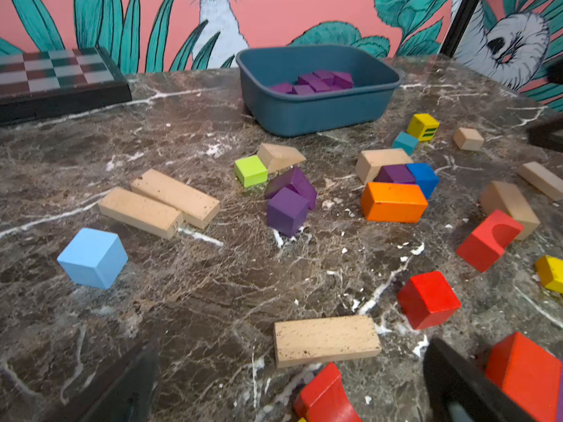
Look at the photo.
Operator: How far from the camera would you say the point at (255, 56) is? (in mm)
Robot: About 428 mm.
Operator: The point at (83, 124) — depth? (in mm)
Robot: About 358 mm.
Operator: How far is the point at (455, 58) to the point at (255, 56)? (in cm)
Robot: About 69.0 cm.
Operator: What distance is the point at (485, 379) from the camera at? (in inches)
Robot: About 2.9 in.
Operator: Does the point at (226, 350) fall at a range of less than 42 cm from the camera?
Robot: Yes.
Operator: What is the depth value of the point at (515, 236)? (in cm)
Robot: About 27.7 cm.
